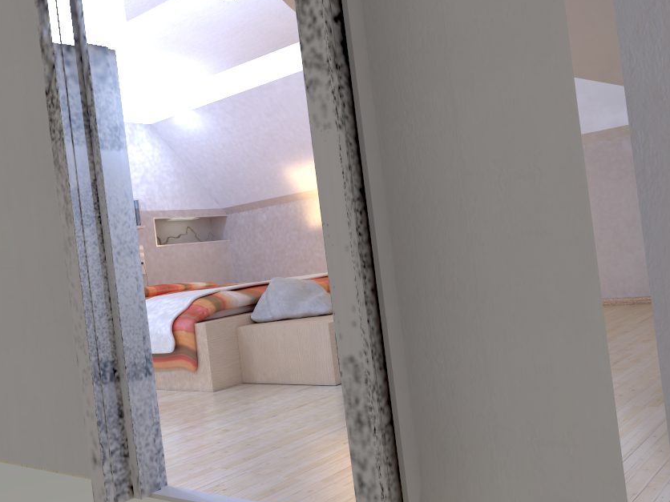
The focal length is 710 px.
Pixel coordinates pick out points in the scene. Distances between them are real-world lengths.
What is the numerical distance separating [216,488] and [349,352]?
86 cm

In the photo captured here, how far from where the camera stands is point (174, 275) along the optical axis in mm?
7305

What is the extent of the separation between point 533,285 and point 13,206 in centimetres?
194

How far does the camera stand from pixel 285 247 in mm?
7455

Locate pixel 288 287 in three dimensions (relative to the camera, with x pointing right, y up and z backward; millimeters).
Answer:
(-268, -210, -4052)

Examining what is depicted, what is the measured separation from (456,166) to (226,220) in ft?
22.1

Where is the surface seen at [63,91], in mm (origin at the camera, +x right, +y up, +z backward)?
(-766, 451, -1988)

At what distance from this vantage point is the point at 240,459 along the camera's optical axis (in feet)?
7.50

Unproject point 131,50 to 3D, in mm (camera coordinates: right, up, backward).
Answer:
(-1568, 1540, -5424)

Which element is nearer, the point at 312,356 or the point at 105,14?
the point at 105,14

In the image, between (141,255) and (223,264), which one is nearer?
(141,255)

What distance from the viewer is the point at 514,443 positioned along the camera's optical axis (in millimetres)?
1382

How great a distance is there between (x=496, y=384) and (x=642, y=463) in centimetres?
69

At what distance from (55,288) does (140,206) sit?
4823 mm

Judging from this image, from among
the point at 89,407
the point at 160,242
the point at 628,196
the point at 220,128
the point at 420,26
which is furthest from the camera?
the point at 160,242

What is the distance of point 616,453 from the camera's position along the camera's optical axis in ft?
4.15

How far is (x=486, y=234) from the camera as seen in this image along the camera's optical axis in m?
1.39

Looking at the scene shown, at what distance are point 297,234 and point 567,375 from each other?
610 centimetres

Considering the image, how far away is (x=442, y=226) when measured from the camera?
1448 mm

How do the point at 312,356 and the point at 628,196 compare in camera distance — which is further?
the point at 628,196

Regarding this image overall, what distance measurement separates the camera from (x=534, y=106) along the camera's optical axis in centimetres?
131

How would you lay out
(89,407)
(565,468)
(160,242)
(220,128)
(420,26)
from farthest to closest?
1. (160,242)
2. (220,128)
3. (89,407)
4. (420,26)
5. (565,468)

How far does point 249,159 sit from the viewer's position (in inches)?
279
